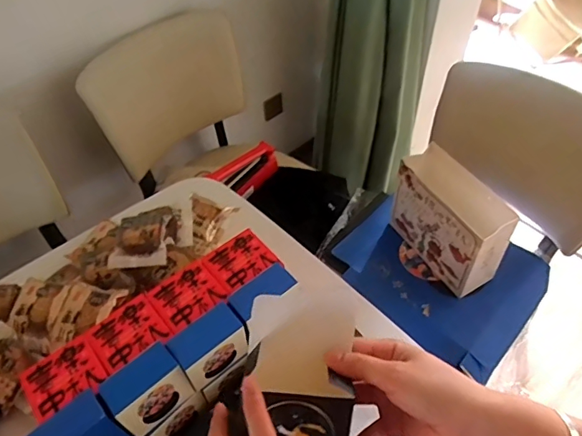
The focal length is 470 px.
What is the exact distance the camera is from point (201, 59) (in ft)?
4.227

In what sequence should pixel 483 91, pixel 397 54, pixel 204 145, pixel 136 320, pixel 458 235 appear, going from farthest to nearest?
pixel 204 145, pixel 397 54, pixel 483 91, pixel 458 235, pixel 136 320

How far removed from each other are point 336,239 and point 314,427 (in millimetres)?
875

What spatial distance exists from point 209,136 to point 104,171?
361mm

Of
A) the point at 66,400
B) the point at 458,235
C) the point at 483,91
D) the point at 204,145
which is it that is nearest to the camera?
the point at 66,400

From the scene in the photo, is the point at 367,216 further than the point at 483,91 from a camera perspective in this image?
Yes

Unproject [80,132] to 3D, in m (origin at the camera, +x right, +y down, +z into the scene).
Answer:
(-0.561, -0.226, 1.263)

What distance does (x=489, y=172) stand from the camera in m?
1.148

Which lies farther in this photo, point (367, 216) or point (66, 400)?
point (367, 216)

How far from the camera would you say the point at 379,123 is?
1518mm

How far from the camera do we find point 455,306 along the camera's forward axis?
1.044 metres

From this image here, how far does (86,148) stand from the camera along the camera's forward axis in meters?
1.285

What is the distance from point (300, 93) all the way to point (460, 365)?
3.598 feet

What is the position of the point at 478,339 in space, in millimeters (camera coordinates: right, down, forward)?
(400, 258, 1010)

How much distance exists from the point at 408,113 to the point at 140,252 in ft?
3.160

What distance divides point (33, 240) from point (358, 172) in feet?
3.359

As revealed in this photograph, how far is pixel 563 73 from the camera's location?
2.143 metres

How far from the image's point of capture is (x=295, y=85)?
1.696 metres

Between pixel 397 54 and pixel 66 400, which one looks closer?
pixel 66 400

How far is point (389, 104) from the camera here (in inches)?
56.70

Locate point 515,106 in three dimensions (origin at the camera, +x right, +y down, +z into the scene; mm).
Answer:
(487, -243, 1032)

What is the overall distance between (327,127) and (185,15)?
60.9cm

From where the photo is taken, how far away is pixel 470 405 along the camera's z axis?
0.344 meters
